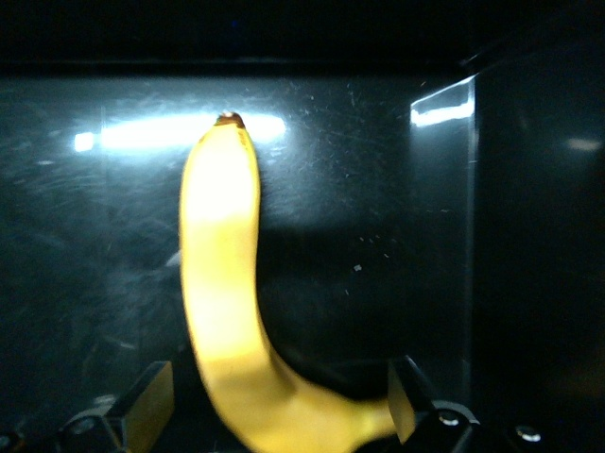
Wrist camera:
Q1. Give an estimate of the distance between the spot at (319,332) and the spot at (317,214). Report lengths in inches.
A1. 2.6

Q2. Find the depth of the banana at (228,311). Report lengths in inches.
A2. 6.3

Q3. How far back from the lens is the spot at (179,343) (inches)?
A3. 7.8

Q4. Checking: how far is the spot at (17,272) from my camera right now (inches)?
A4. 7.2

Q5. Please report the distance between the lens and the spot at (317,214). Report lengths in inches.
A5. 7.7

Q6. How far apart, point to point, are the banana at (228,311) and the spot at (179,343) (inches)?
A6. 2.2

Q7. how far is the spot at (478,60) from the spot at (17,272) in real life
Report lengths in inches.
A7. 10.3

